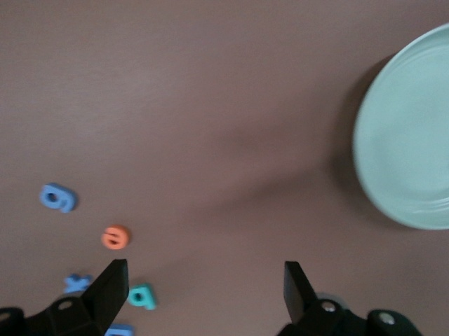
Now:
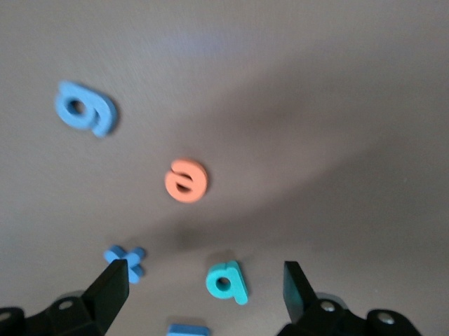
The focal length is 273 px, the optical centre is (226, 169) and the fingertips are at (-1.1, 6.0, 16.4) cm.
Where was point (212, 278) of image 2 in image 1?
[131, 294]
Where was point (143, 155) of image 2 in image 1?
[90, 223]
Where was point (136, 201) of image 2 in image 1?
[85, 248]
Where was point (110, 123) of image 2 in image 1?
[72, 205]
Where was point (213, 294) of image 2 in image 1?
[132, 303]
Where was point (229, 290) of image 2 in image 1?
[142, 301]
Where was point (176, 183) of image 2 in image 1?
[107, 239]
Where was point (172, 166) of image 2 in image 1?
[105, 230]
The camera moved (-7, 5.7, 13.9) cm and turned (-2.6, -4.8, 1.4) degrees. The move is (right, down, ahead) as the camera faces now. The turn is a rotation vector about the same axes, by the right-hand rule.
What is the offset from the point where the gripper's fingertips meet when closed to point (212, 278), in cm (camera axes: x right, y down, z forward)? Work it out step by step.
Match in image 1: (131, 294)
Lens distortion: small
Corrected for the turn = (131, 294) rotated by (2.6, 4.8, -1.4) degrees = (160, 278)
Parallax in x = 160 − 212 = -52 px
Pixels from centre = 160 − 226 = -66 px
Depth = (focal length × move right − pixels from centre × move ahead) ÷ parallax = (273 × (-7) − (-66) × 13.9) ÷ (-52) = (-1911 − (-917.4)) ÷ (-52) = -993.6 ÷ (-52) = 19.1 cm
Right of the camera ≈ -1.0 cm
Down from the camera ≈ 7.8 cm
From the fingertips = (right, down, depth) − fingertips = (-1.0, 7.8, 19.1) − (-1.1, 6.0, 16.4) = (0.1, 1.8, 2.7) cm
Between the fingers? no
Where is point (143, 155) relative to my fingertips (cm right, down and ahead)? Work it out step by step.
Match in image 1: (90, 223)
Lens distortion: small
Corrected for the turn = (90, 223) rotated by (2.6, 4.8, -1.4) degrees = (120, 211)
Parallax in y = 211 − 155 = 56 px
Pixels from centre = 211 − 169 = 42 px
Depth = (focal length × move down − pixels from centre × move ahead) ÷ parallax = (273 × 5.7 − 42 × 13.9) ÷ 56 = (1556.1 − 583.8) ÷ 56 = 972.3 ÷ 56 = 17.4 cm
Right of the camera = (x − centre x) × depth ÷ focal length = (143 − 226) × 17.4 ÷ 273 = -5.3 cm
Down from the camera = (y − centre y) × depth ÷ focal length = (155 − 169) × 17.4 ÷ 273 = -0.9 cm
From the fingertips = (right, down, depth) − fingertips = (-5.3, -0.9, 17.4) − (-1.1, 6.0, 16.4) = (-4.2, -6.9, 1.0) cm
Between the fingers? no
